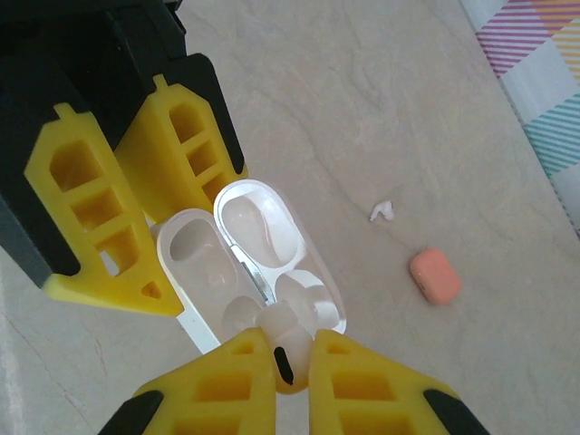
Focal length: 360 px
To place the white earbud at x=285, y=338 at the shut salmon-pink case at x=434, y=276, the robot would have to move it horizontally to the right in the image.
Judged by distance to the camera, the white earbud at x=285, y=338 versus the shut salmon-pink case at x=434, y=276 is closer.
